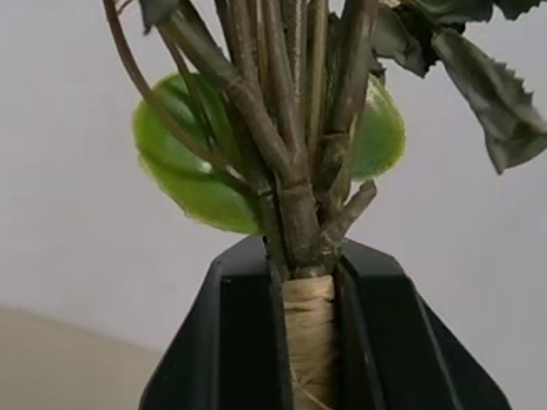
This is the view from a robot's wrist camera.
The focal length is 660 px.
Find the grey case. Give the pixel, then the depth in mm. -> I can't answer that: there isn't a grey case in the photo.
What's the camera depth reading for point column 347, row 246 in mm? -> ~90 millimetres
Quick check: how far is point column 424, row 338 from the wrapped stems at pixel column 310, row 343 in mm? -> ~16 millimetres
